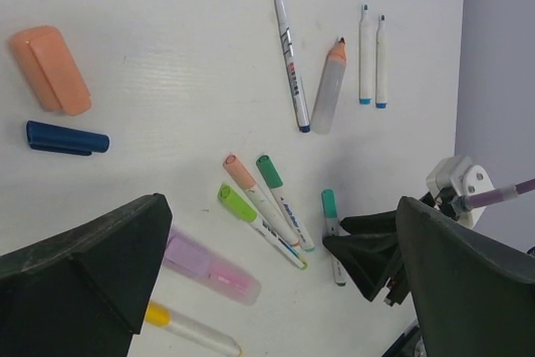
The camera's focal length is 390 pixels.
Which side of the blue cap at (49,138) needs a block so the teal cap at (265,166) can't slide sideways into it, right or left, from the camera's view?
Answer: Right.
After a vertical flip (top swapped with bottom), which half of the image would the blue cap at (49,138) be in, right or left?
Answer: Left.
